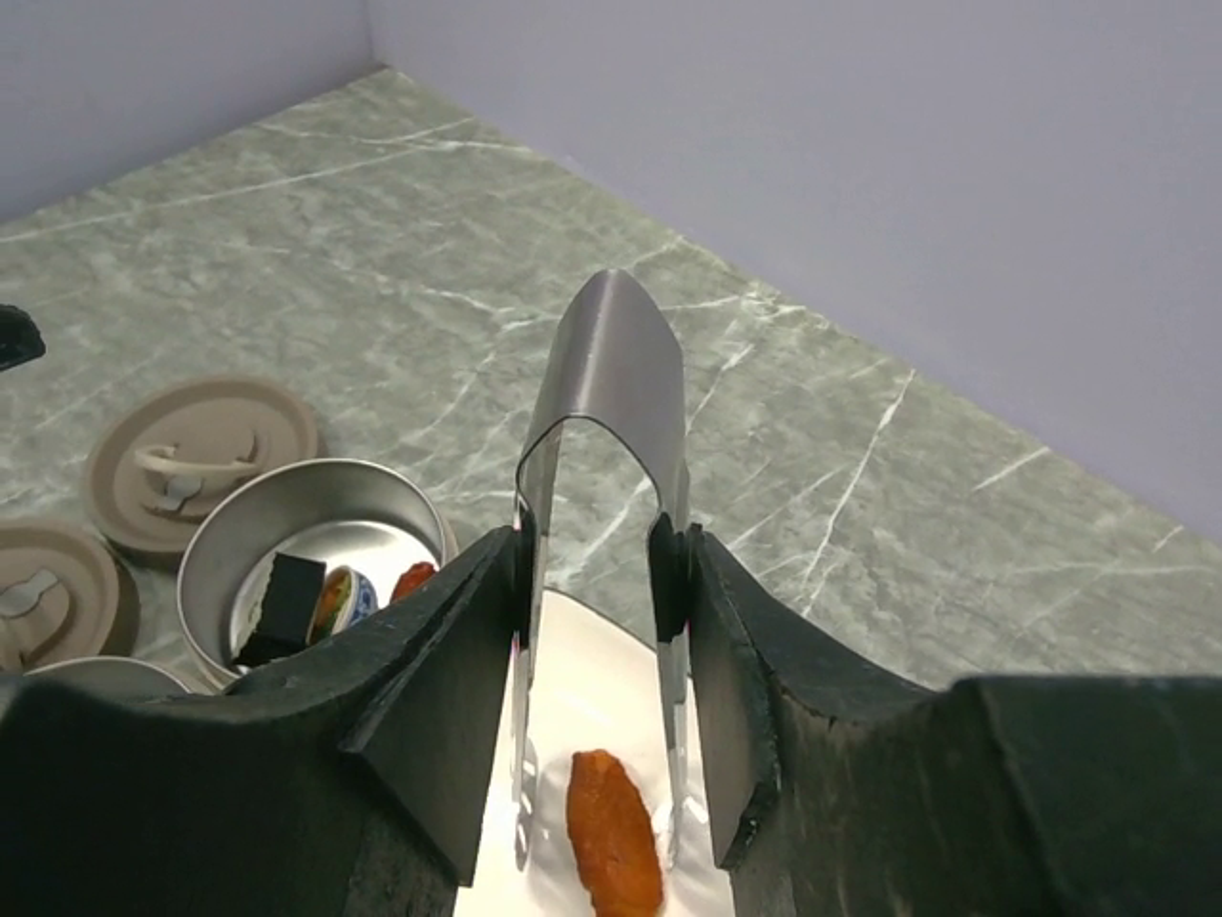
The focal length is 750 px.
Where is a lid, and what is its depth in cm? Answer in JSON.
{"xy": [201, 438], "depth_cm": 39.7}
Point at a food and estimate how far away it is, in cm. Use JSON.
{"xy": [604, 810], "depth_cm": 29.1}
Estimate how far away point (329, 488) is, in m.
0.357
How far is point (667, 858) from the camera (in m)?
0.291
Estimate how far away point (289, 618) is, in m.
0.308
